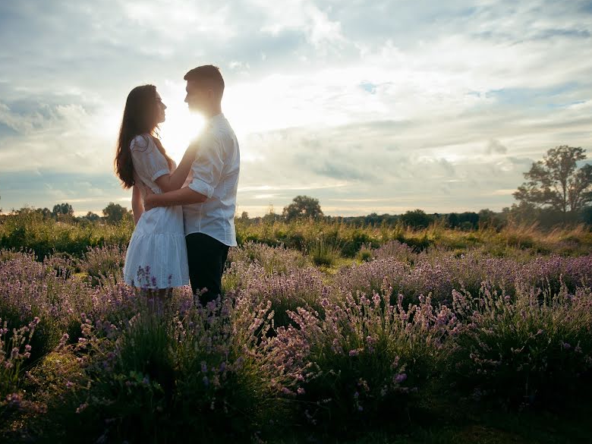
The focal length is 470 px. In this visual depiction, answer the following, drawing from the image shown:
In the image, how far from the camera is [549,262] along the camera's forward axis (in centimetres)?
694

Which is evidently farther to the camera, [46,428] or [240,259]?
[240,259]

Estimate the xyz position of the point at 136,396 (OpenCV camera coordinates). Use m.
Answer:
(-0.86, 0.94, 2.50)

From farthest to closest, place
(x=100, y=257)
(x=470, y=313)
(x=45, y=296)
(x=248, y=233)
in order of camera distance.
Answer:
(x=248, y=233) > (x=100, y=257) > (x=470, y=313) > (x=45, y=296)

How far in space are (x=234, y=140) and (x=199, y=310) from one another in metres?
1.20

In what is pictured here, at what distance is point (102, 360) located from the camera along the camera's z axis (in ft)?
9.32

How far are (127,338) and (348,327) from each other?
5.10 feet

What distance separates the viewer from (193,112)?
3.30m

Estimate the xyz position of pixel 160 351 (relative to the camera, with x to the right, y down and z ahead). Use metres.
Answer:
(-0.80, 0.76, 2.74)

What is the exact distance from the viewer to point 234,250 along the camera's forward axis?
370 inches

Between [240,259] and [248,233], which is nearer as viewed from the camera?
[240,259]

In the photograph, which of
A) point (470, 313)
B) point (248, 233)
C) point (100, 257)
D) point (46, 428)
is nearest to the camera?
point (46, 428)

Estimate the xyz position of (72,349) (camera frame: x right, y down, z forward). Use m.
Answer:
(-1.79, 1.02, 3.71)

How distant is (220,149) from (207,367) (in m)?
1.41

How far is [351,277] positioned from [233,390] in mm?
3324

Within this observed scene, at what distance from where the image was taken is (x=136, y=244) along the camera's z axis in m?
3.23

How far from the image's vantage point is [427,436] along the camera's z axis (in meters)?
2.95

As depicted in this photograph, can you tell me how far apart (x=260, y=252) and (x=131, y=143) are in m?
5.91

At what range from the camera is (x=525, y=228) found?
57.9 ft

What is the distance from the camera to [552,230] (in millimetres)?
19839

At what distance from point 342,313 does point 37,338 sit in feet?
8.38

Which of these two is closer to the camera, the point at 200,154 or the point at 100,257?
the point at 200,154

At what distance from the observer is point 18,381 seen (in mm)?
3076
